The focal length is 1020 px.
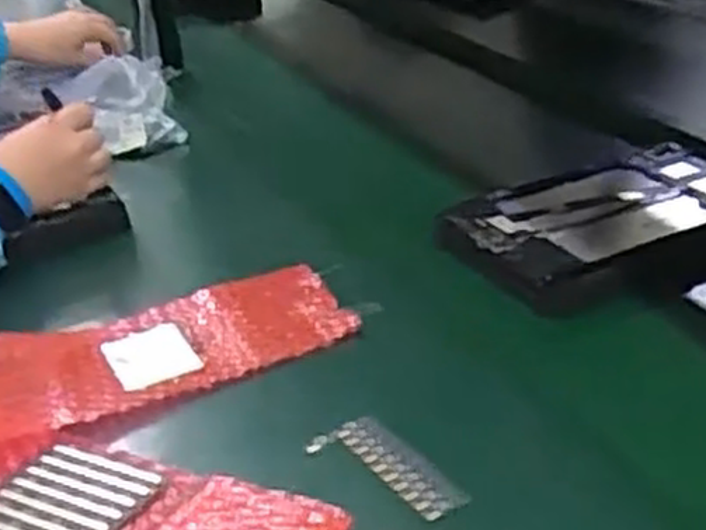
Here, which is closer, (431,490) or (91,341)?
(431,490)

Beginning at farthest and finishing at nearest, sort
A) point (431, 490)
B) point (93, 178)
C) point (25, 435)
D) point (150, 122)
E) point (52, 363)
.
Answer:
point (150, 122), point (93, 178), point (52, 363), point (25, 435), point (431, 490)

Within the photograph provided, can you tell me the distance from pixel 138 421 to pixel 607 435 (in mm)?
275

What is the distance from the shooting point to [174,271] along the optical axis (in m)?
0.88

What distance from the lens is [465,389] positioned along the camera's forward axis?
0.62m

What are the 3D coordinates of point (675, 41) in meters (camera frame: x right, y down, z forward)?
(0.416, -0.289, 1.290)

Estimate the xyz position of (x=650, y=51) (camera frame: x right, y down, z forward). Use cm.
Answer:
(35.8, -25.8, 120.8)

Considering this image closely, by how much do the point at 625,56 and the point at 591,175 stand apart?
0.48m

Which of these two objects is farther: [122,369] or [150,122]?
[150,122]

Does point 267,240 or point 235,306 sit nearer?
point 235,306

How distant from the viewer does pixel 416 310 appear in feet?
2.30

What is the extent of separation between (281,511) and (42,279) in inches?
14.88

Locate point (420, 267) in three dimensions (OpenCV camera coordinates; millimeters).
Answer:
(49, 2, 741)

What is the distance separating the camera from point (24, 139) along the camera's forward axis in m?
0.85

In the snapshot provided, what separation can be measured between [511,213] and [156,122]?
0.41 m

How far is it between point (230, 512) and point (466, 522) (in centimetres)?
12.0

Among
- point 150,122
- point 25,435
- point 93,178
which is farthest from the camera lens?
point 150,122

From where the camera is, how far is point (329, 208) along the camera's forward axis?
918 millimetres

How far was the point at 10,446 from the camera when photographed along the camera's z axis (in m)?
0.60

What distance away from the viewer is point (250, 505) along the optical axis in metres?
0.53

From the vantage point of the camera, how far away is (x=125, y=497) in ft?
1.84

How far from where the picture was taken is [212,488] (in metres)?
0.55

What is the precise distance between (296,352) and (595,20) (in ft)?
2.99
